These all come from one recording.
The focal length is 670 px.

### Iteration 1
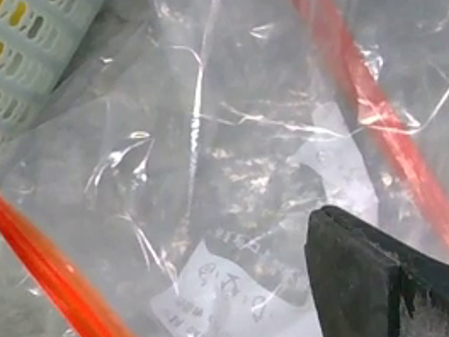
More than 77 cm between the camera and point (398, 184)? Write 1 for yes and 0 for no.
0
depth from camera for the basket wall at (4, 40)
30.7 cm
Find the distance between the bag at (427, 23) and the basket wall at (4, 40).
22.5 cm

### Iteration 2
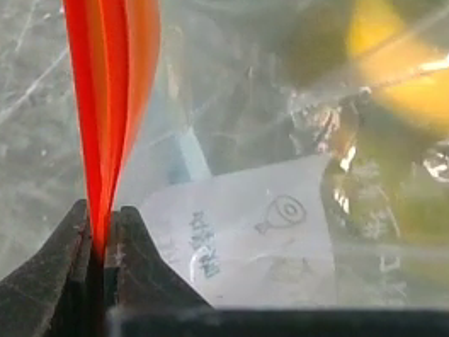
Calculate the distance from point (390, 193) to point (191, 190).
11.0 cm
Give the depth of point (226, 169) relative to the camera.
38.2 cm
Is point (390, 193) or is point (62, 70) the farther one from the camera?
point (62, 70)
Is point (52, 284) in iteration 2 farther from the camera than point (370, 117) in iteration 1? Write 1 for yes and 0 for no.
0
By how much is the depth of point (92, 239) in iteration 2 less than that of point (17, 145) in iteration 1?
26.6 cm
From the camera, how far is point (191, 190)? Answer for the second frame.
38.7 cm
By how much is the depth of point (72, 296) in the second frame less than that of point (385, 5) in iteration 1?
28.5 cm
